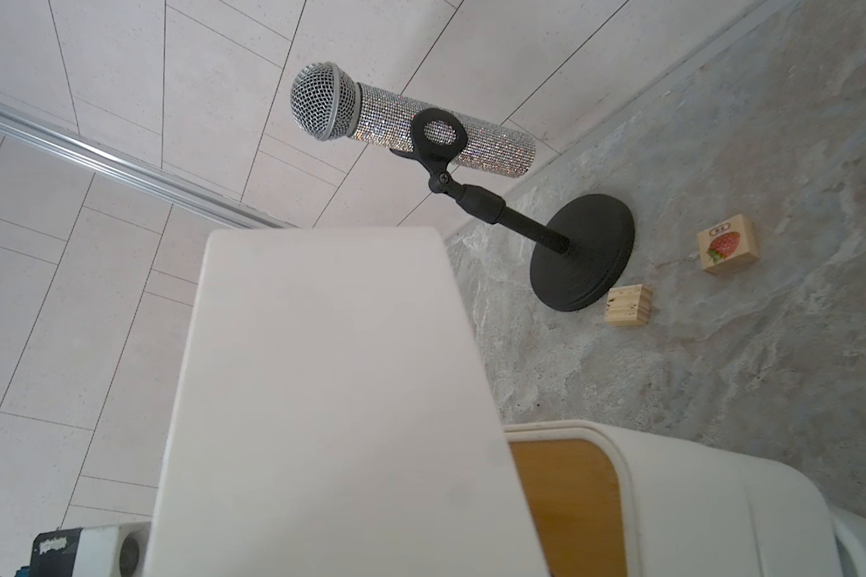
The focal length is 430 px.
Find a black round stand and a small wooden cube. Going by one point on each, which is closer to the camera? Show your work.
Black round stand: at (586, 239), depth: about 42.3 cm
Small wooden cube: at (726, 242), depth: about 30.4 cm
Depths: 30.4 < 42.3
Answer: small wooden cube
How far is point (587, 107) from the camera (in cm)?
45.2
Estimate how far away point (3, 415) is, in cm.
59.7
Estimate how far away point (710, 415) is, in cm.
29.7
